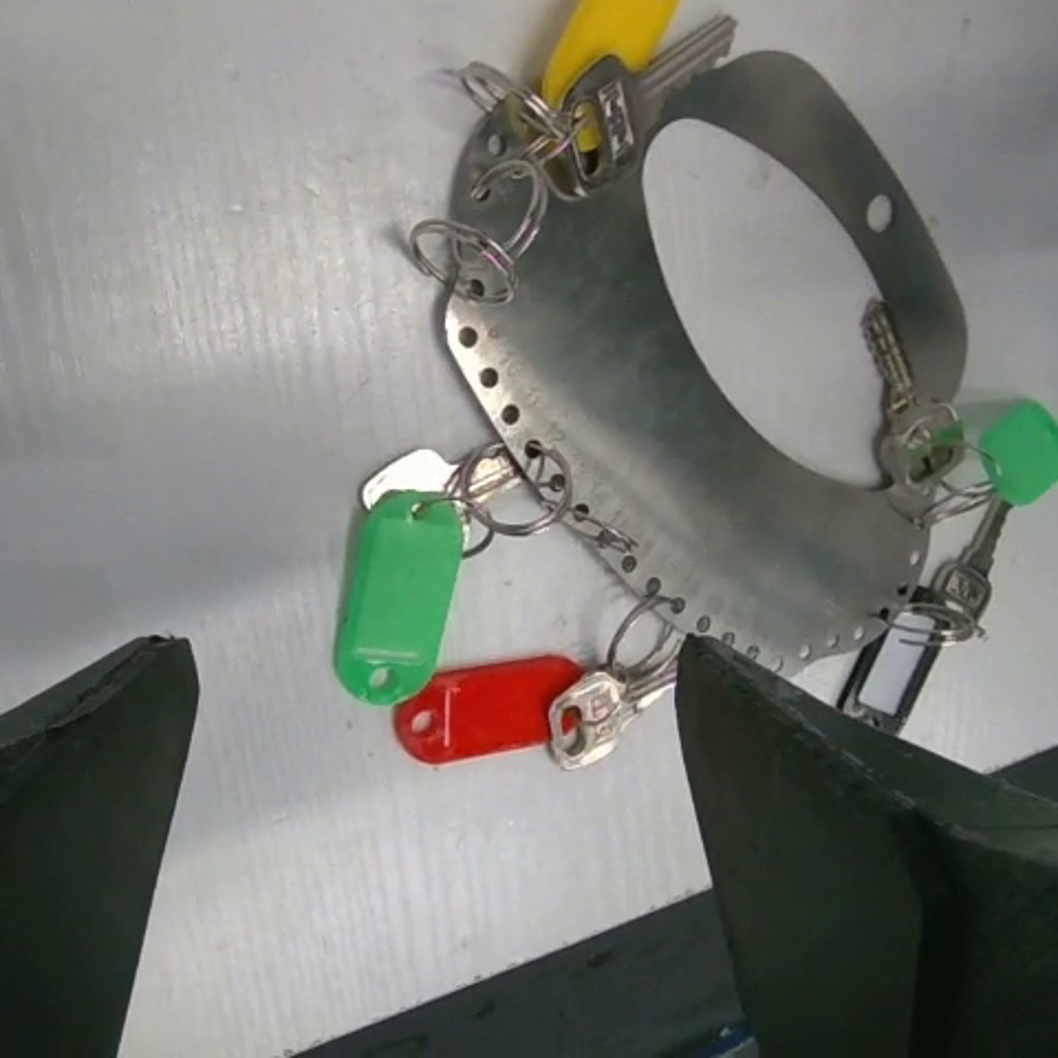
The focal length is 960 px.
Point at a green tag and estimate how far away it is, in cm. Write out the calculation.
Location: (411, 541)
Endpoints: (373, 704), (422, 491)
Span in the image = sqrt((422 - 373)**2 + (704 - 491)**2) = 219 px
Physical span ~ 4.9 cm
Distance = focal length * physical span / span in the image = 960 * 4.9 / 219 = 21.5 cm
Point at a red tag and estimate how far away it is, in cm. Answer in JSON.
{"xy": [477, 715], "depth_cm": 22.2}
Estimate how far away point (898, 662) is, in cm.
27.6
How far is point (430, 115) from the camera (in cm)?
19.0
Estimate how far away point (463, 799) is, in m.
0.230
